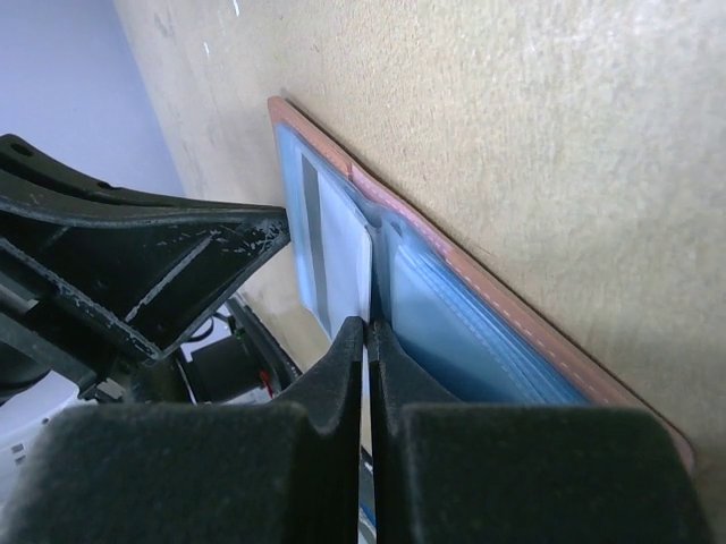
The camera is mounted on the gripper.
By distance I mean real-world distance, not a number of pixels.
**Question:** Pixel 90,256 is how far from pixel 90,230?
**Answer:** 1.1 centimeters.

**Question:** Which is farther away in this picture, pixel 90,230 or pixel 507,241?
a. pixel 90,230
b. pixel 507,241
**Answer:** a. pixel 90,230

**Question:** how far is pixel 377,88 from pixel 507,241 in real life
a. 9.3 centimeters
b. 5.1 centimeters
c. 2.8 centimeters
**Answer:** b. 5.1 centimeters

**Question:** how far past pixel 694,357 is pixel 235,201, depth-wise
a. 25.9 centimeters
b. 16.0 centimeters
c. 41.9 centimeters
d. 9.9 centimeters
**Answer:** a. 25.9 centimeters

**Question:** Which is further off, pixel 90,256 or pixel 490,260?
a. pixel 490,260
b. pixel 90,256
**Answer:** b. pixel 90,256

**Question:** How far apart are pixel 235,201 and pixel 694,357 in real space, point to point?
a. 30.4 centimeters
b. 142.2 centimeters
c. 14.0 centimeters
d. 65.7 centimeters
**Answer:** a. 30.4 centimeters

